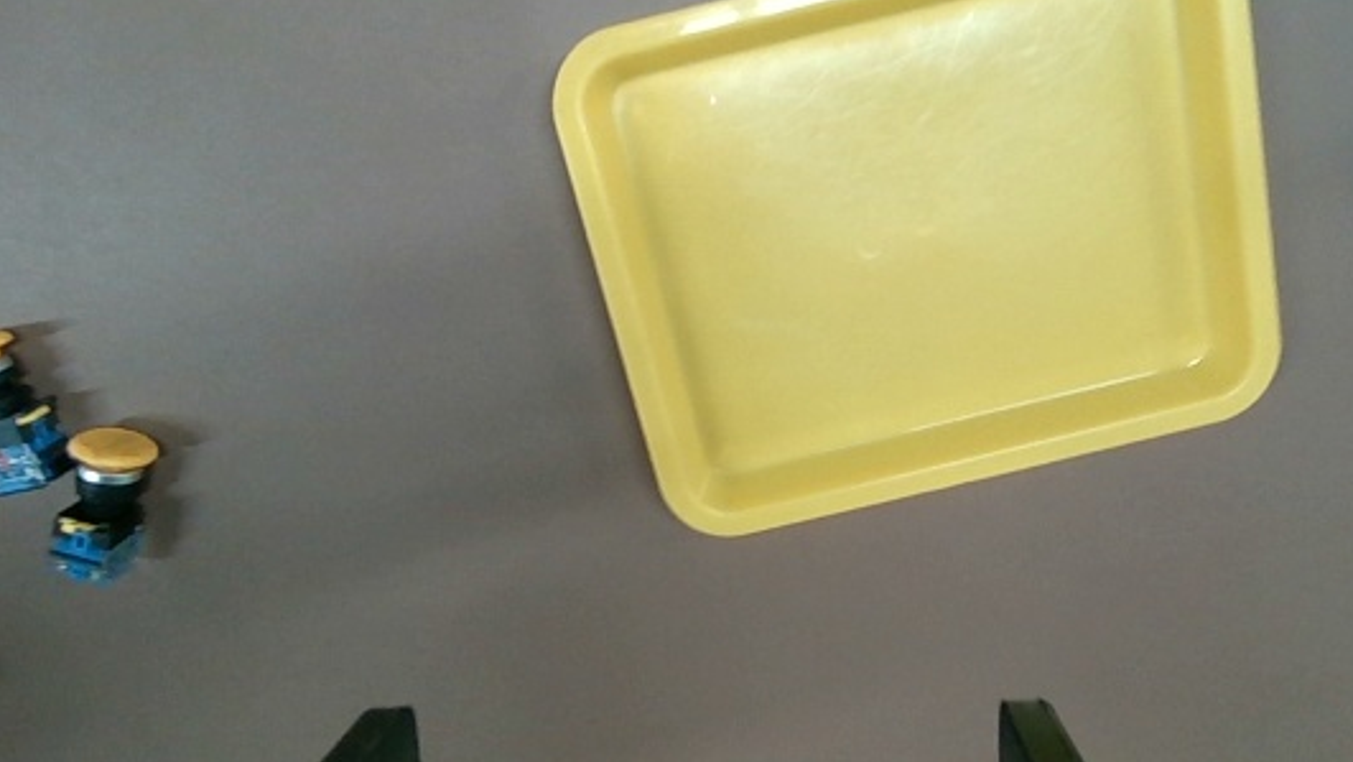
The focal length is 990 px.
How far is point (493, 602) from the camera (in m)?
0.559
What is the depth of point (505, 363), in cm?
52.2
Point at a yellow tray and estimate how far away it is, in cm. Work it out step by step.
Pixel: (936, 207)
Edges: (605, 299), (1261, 141)
Span in pixels = √((1261 - 605)² + (299 - 141)²) = 675 px
Real span ≈ 33.3 cm
Distance = focal length × real span / span in pixels = 990 × 33.3 / 675 = 48.8 cm
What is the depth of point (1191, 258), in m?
0.524
